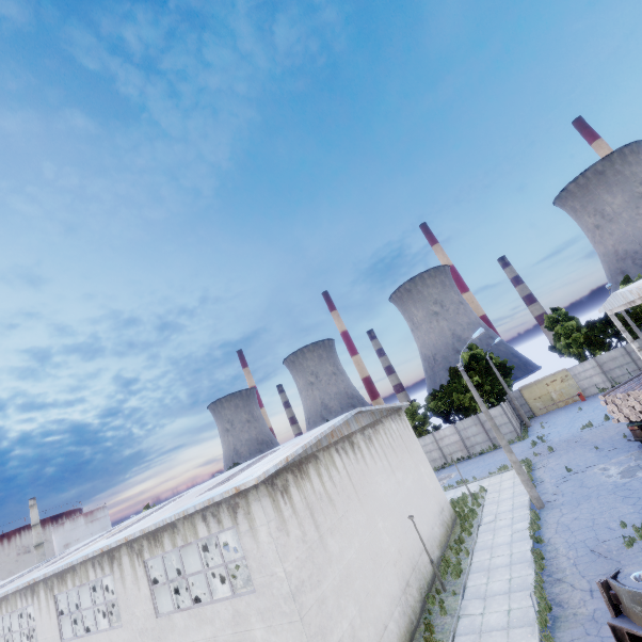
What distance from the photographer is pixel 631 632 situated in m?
7.11

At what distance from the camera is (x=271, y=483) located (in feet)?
38.9

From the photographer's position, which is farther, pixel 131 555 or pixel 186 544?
pixel 131 555

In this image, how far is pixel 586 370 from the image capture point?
40.0 m

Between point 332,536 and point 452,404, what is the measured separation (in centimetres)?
3359

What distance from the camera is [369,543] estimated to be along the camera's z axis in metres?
14.4

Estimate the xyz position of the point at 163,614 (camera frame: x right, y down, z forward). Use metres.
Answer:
(-6.01, 11.28, 13.08)

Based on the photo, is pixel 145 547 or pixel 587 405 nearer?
pixel 145 547

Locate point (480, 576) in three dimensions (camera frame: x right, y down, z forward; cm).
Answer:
(728, 1169, 1548)

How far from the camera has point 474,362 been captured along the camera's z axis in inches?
1715

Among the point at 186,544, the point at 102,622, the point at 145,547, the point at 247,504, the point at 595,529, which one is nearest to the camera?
the point at 247,504

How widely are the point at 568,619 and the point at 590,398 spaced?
118 feet

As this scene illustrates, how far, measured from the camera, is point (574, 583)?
12427 mm

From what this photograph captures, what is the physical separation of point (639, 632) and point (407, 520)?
11687 millimetres

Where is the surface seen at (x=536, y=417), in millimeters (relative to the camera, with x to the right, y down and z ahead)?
(26514, 11935, 41628)

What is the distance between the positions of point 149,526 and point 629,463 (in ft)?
82.3

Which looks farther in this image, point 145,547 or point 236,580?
point 236,580

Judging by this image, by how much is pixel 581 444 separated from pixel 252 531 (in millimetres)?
26728

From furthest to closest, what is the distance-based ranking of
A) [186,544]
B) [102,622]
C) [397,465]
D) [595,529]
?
1. [102,622]
2. [397,465]
3. [595,529]
4. [186,544]

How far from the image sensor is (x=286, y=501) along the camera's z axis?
39.2 ft

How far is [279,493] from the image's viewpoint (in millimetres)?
11933

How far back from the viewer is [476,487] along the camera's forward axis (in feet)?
89.1

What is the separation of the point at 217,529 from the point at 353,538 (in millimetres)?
5475
